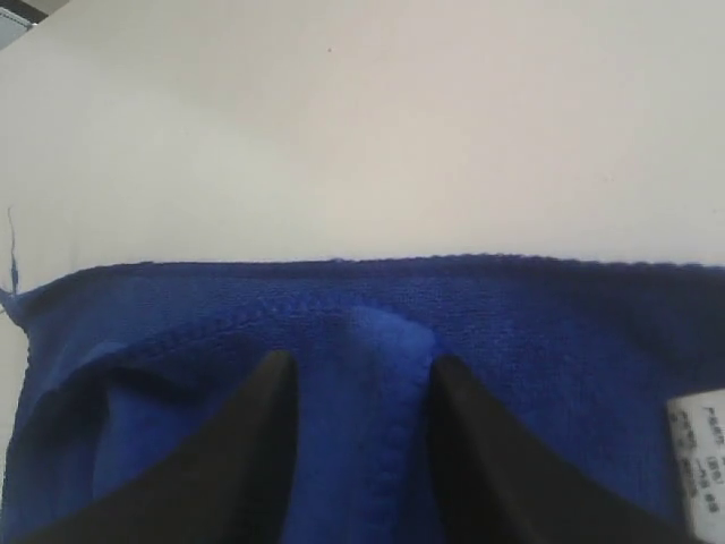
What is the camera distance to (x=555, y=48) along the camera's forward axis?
0.451 ft

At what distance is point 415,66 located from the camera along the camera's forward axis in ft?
0.532

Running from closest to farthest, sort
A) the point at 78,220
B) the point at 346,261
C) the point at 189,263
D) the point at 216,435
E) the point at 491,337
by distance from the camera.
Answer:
the point at 216,435 < the point at 491,337 < the point at 346,261 < the point at 189,263 < the point at 78,220

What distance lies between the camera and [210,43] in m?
0.228

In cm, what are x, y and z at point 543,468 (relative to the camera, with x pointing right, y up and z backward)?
(2.5, -3.0, -7.6)

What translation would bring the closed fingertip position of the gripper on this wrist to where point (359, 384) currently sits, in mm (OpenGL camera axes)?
(0, 0, -11)

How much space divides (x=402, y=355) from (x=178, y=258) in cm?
11.6

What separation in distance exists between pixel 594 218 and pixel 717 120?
0.097ft

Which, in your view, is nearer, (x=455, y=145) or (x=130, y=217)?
(x=455, y=145)

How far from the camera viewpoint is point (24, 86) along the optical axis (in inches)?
13.36

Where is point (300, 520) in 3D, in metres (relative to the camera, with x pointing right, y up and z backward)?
(-0.014, -0.063, -0.130)

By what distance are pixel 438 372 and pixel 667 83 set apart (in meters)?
0.079

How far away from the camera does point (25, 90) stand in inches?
13.26

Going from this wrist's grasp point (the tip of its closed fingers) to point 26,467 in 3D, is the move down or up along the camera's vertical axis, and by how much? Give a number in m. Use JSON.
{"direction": "down", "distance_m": 0.045}

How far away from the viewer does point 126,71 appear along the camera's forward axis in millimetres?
266

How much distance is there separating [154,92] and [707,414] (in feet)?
0.765

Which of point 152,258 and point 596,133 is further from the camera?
point 152,258

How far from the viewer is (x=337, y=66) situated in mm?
182

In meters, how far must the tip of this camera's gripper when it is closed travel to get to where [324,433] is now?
0.020

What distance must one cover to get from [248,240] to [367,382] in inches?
3.10

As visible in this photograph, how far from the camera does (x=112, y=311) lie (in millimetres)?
213

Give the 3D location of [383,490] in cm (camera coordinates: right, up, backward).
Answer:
(0.5, -5.1, -11.9)

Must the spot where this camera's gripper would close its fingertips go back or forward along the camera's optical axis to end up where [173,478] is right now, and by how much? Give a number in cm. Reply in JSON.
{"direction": "back", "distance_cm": 4.9}

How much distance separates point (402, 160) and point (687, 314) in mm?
81

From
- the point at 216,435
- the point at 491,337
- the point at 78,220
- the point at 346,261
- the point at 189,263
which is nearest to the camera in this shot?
the point at 216,435

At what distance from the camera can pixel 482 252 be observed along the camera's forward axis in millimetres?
137
